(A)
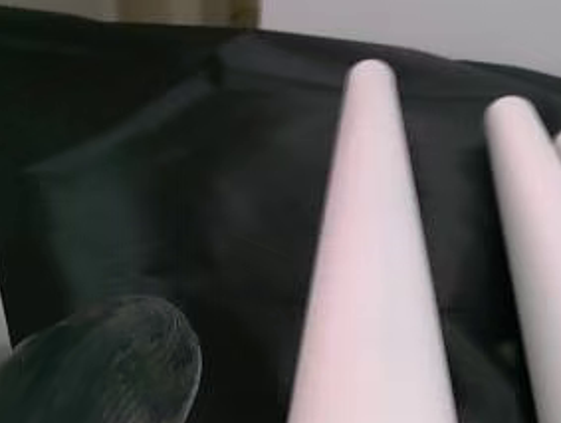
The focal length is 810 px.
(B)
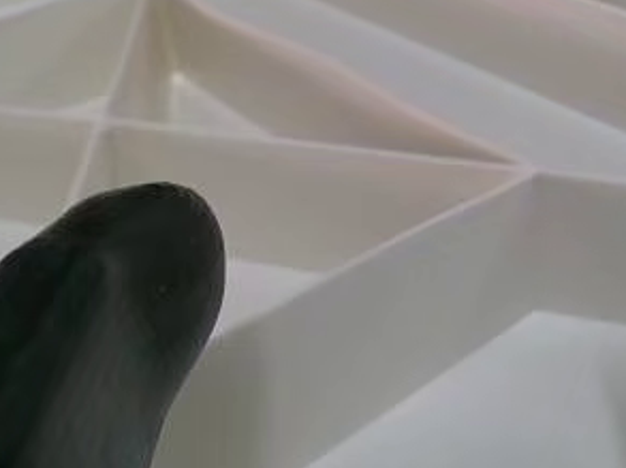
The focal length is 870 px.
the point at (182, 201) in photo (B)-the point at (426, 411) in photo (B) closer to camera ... The point at (182, 201) in photo (B).
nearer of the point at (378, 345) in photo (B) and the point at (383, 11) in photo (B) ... The point at (378, 345) in photo (B).
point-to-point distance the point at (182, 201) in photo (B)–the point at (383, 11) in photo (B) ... 202 millimeters.
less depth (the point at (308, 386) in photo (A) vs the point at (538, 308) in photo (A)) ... The point at (308, 386) in photo (A).
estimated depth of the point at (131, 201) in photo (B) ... 89 millimeters.
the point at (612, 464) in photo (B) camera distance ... 136 millimeters.
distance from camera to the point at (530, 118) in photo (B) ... 229 millimeters.
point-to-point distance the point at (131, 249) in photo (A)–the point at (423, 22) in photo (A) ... 330 millimeters.
